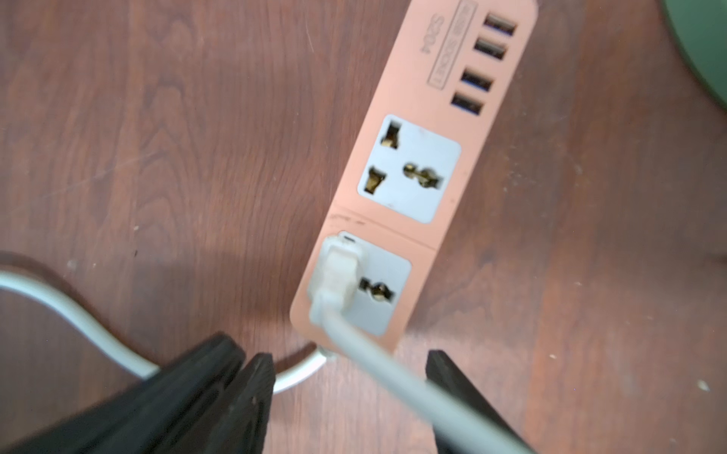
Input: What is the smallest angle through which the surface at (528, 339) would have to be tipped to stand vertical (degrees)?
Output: about 90 degrees
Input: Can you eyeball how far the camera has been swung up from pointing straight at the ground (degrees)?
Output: about 2 degrees
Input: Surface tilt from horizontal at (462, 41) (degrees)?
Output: about 2 degrees
